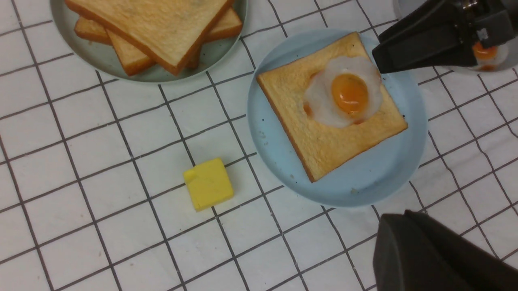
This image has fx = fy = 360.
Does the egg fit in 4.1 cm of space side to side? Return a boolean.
false
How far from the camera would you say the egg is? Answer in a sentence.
From the viewpoint of this photo, the egg is 35.5 cm away.
